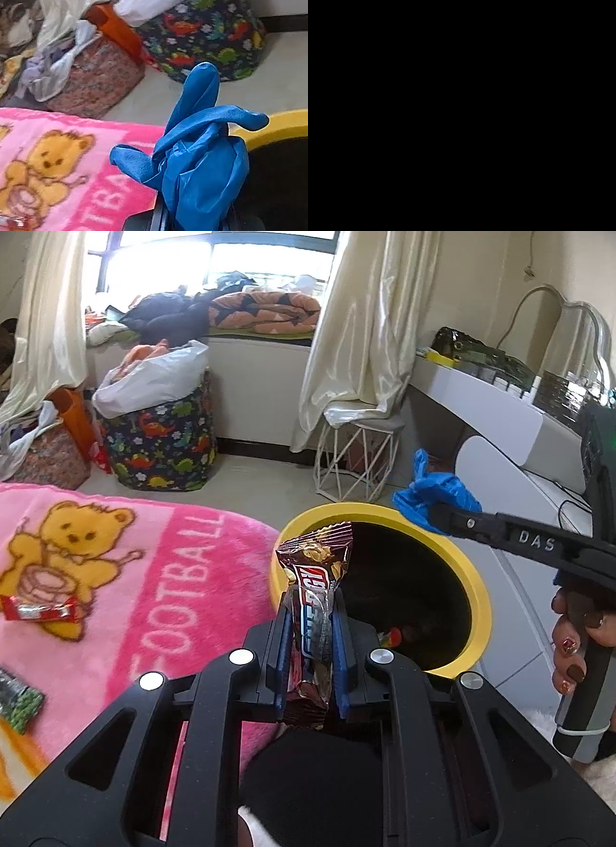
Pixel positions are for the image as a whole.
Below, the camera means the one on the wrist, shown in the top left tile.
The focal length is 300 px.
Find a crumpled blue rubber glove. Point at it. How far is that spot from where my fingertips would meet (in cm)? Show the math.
Where the fingertips would meet: at (196, 199), depth ≈ 12.9 cm
Crumpled blue rubber glove: at (198, 158), depth ≈ 10.5 cm
Ahead = object depth − fingertip depth = 10.5 − 12.9 = -2.4 cm
Right of the fingertips ≈ 0.0 cm
Down from the fingertips ≈ -2.2 cm
Straight-line distance = √(ahead² + right² + down²) = √((-2.4)² + 0.0² + (-2.2)²) = 3.3 cm
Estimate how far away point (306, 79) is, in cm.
114.6
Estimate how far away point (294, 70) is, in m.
1.213
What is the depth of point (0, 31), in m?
1.466
